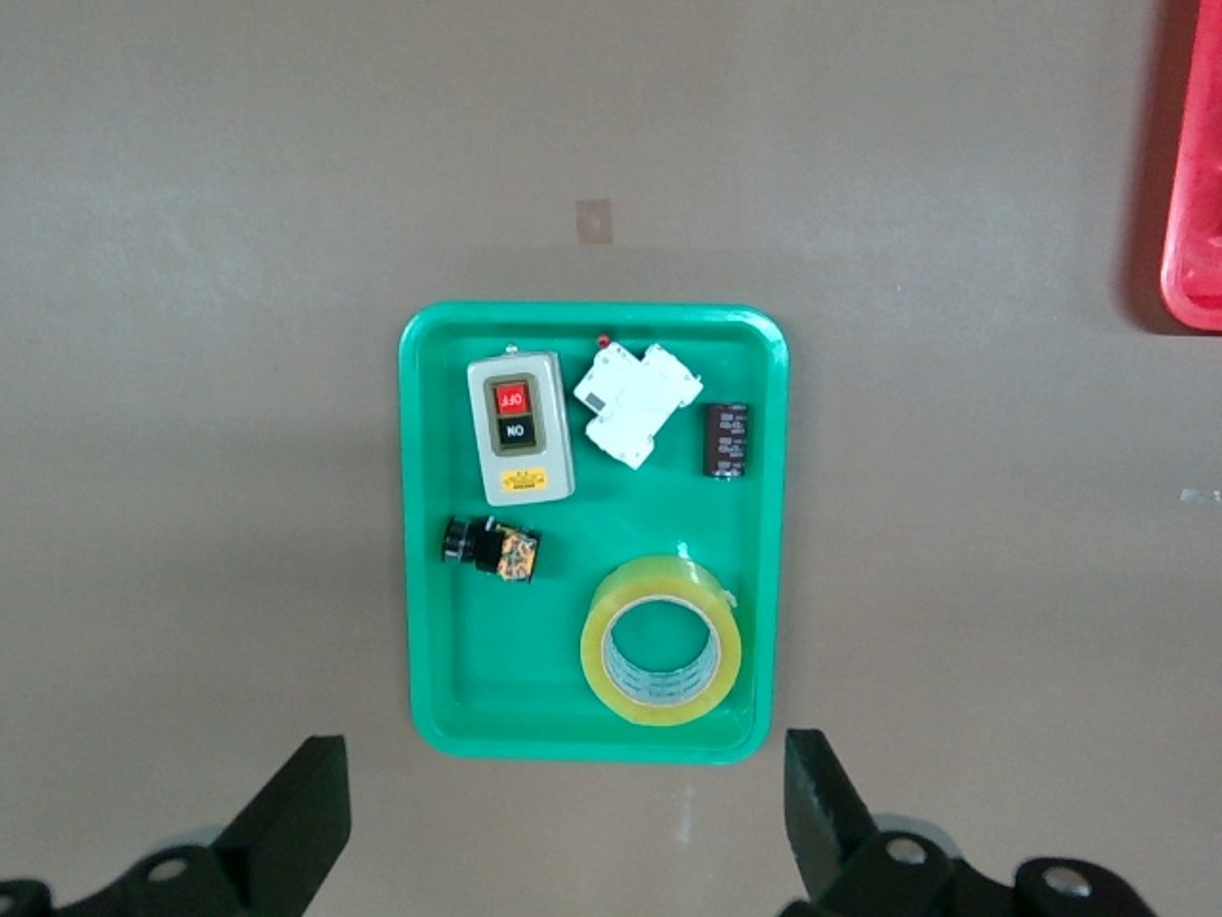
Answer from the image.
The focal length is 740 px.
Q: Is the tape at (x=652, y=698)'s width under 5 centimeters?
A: No.
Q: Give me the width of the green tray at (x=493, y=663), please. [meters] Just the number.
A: 0.26
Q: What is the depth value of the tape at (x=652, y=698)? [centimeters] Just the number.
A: 53
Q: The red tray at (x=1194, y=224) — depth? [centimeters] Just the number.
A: 49
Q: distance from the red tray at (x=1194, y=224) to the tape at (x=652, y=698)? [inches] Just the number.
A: 19
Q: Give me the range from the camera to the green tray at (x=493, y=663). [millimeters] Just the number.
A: 567
